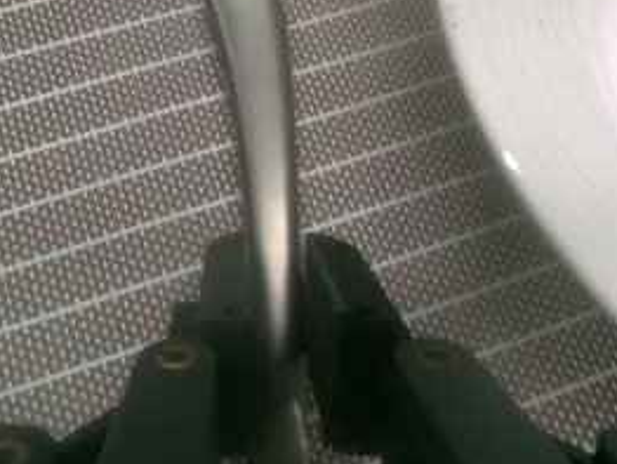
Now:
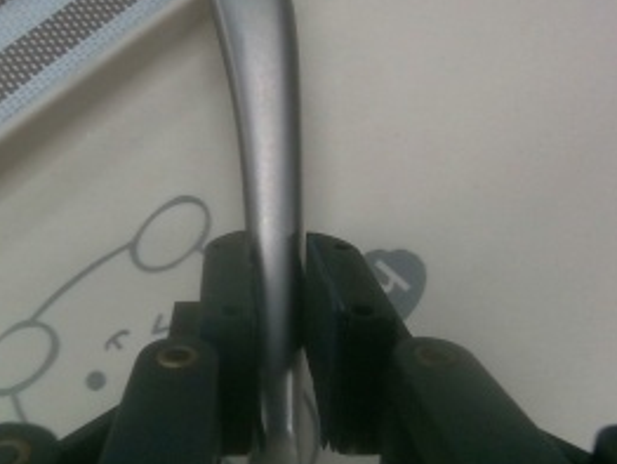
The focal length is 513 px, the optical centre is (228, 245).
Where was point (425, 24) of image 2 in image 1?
out of view
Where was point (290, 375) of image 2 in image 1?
moved
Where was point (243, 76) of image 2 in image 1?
moved
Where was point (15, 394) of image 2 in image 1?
out of view
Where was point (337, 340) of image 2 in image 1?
on the gripper
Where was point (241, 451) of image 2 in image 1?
on the gripper
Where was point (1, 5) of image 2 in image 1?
out of view
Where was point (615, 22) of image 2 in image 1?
out of view
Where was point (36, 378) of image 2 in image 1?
out of view
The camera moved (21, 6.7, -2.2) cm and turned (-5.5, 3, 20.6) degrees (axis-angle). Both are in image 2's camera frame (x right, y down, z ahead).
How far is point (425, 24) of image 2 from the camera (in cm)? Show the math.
Same point in image 1: out of view, so can't triangulate
Estimated depth ≈ 13.4 cm
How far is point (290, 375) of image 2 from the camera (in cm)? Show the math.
Same point in image 1: it moved, so can't triangulate
Estimated depth ≈ 9.3 cm
